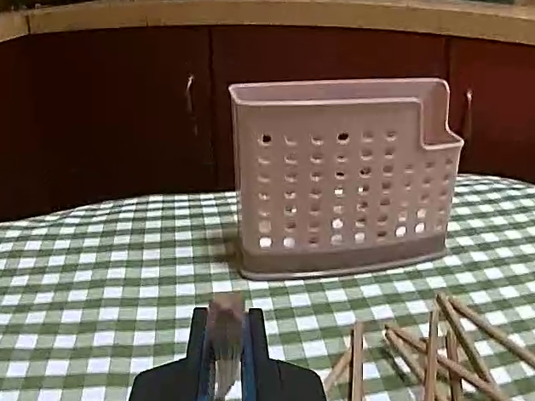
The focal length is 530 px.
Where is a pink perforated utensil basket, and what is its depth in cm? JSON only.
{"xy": [344, 167], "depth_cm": 37.8}
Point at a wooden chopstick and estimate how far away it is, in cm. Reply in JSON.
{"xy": [505, 340], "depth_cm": 32.1}
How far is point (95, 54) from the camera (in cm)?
86.0
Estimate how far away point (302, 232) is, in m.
0.400
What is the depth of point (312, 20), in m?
0.723
